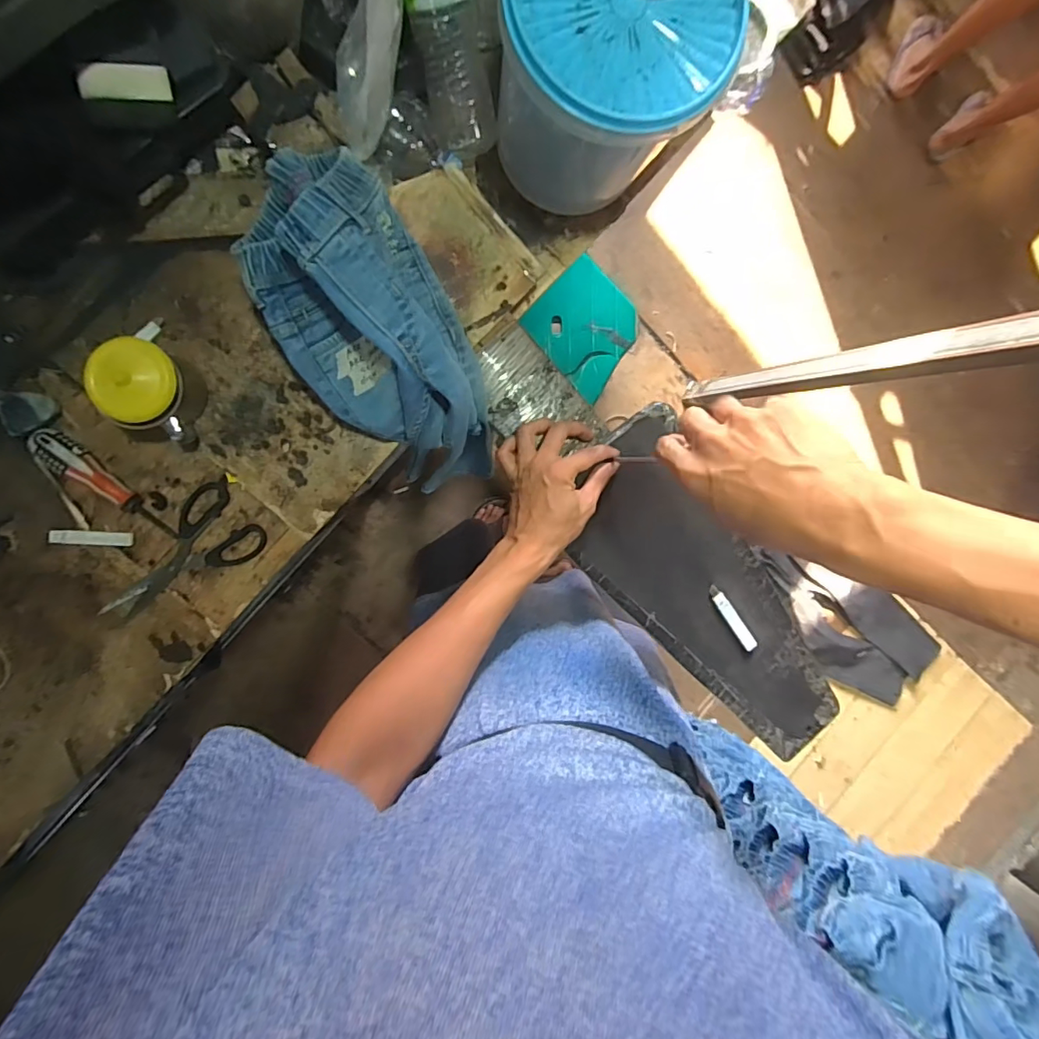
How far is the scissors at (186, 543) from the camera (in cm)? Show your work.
Edges: (100, 613), (265, 530)
Physical span across the line of sight ~ 21.2 cm
Span in pixels = sqrt((265 - 100)**2 + (613 - 530)**2) = 185 px
Focal length ~ 510 px
Depth = focal length * physical span / span in pixels = 510 * 21.2 / 185 = 58.4 cm
